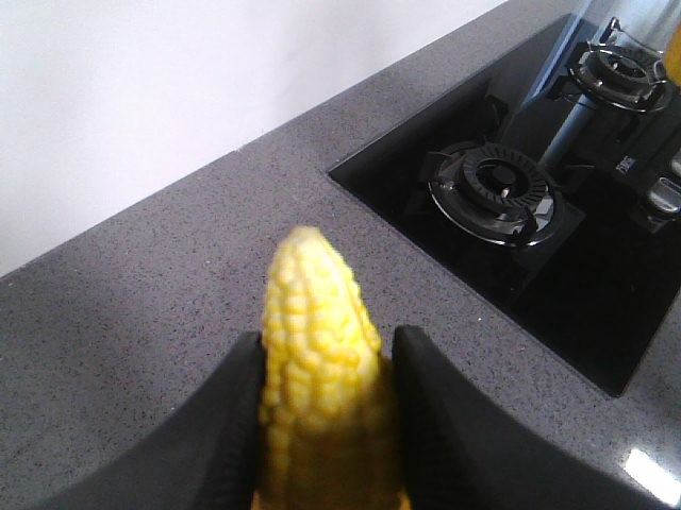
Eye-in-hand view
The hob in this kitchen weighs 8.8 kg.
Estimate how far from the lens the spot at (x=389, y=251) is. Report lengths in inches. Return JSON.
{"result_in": 24.2}
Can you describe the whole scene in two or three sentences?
A gripper with black fingers holds a yellow object that looks like a corn cob above a dark, speckled countertop. A black gas hob with round burners is set into the counter at the right, and a plain white surface rises behind it at the upper left.
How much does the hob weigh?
8.8 kg
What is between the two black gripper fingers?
A yellow object that looks like a corn cob is between the gripper fingers.
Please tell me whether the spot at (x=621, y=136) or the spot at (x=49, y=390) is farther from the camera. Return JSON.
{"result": "spot at (x=621, y=136)"}
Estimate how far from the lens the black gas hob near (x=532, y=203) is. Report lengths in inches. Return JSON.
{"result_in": 25.7}
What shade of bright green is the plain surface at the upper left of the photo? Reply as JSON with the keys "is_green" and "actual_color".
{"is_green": false, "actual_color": "white"}
